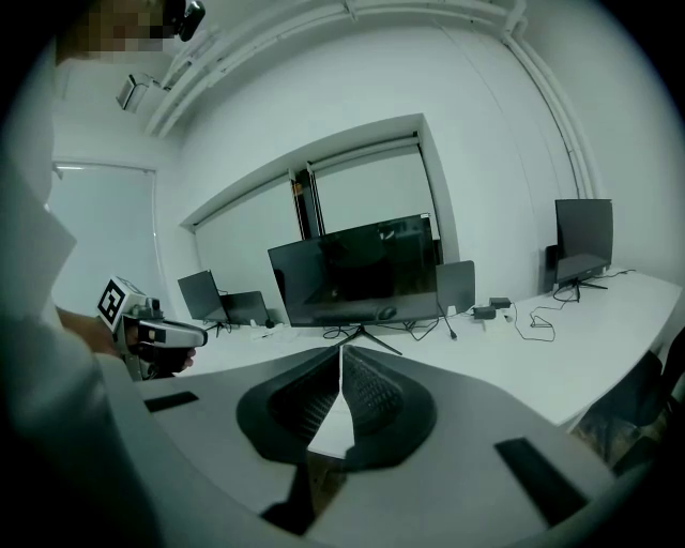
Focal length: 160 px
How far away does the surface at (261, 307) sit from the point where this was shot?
In this image, the depth of the surface at (261, 307) is roughly 38.0 inches.
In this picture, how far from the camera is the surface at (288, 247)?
The distance between the camera and the surface at (288, 247) comes out to 24.0 inches.
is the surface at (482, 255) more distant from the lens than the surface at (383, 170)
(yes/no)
no
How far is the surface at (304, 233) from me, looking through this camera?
Measured from the camera, the surface at (304, 233) is 42.1 inches away.
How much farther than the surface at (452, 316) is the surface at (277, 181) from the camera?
Compared with the surface at (452, 316), the surface at (277, 181) is farther from the lens by 14.2 inches.
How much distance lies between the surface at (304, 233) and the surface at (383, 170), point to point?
The straight-line distance between the surface at (304, 233) and the surface at (383, 170) is 25.5 inches.
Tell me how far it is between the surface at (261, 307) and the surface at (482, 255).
As the crow flies, the surface at (261, 307) to the surface at (482, 255) is 50.0 inches.
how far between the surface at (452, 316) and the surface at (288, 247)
Taking depth into account, the surface at (452, 316) and the surface at (288, 247) are 30.5 inches apart.
